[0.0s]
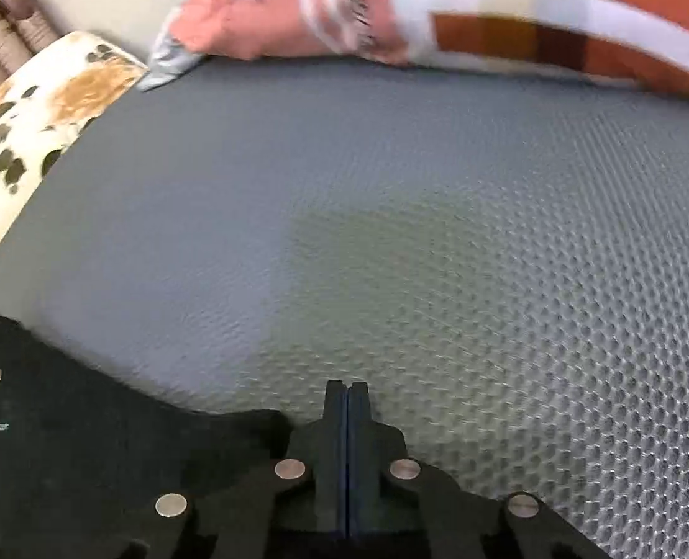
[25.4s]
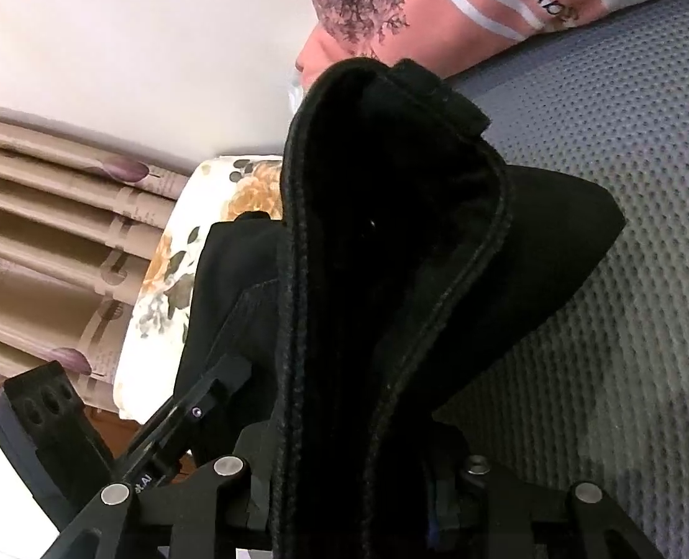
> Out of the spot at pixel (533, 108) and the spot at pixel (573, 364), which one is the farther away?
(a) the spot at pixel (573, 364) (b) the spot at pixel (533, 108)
b
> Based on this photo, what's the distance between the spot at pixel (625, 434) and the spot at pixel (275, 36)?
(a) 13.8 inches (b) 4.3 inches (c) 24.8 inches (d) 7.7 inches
c
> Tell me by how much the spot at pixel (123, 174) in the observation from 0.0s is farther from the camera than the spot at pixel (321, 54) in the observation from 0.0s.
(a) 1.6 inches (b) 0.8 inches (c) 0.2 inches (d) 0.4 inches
a
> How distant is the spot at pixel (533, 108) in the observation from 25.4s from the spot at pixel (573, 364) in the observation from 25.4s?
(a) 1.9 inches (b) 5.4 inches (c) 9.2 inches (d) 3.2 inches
b
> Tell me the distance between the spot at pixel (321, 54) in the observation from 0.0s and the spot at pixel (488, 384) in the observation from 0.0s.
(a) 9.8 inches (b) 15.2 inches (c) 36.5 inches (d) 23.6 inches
a
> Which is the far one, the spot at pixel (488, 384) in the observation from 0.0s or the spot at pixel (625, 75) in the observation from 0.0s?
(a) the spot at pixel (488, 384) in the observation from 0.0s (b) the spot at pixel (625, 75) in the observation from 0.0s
b
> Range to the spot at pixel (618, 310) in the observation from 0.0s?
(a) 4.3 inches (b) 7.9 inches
a
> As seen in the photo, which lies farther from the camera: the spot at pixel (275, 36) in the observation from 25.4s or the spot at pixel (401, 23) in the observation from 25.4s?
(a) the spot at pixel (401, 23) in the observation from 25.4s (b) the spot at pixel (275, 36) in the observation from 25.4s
b
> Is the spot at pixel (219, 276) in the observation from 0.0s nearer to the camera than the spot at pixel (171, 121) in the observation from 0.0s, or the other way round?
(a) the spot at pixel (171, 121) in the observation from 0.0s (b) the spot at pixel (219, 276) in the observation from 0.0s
b
